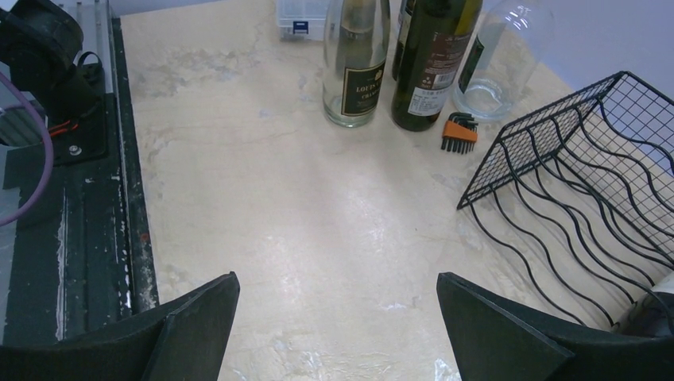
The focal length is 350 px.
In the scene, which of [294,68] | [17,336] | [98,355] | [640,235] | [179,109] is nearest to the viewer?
[98,355]

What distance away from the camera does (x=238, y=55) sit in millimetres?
597

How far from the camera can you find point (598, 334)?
73 millimetres

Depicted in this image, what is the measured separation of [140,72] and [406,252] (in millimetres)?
510

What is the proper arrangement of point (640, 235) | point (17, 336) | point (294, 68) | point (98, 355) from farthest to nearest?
1. point (294, 68)
2. point (640, 235)
3. point (17, 336)
4. point (98, 355)

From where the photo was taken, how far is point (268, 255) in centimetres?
40.0

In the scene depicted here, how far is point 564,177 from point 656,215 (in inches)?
4.85

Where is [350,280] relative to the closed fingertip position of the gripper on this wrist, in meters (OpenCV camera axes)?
(0.010, 0.061, 0.243)

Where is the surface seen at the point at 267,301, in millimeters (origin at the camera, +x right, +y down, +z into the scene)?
(-82, 115, 372)

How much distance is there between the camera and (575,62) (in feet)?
1.958

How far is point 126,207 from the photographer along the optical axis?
42.4 cm

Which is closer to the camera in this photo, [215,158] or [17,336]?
[17,336]

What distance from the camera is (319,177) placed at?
0.466 metres

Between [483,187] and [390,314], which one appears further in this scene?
[483,187]

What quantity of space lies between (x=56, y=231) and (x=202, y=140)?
0.202 meters

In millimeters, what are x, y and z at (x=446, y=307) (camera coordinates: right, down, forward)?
(40, 44, 134)

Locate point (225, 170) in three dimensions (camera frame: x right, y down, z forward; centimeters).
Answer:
(-15.8, -3.3, 46.3)

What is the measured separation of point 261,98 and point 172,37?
235mm

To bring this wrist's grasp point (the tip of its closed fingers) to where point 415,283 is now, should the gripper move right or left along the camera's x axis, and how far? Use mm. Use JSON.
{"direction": "right", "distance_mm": 84}

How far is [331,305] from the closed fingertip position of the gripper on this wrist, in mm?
242

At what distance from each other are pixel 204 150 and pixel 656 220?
618 mm

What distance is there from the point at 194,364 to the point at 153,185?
404 mm

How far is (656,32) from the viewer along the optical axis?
1.574ft

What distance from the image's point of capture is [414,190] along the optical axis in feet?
1.518

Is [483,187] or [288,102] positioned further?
[288,102]

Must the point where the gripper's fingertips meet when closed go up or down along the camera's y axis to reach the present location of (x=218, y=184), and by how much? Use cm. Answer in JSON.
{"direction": "up", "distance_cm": 4.9}

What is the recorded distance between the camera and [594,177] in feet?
1.609
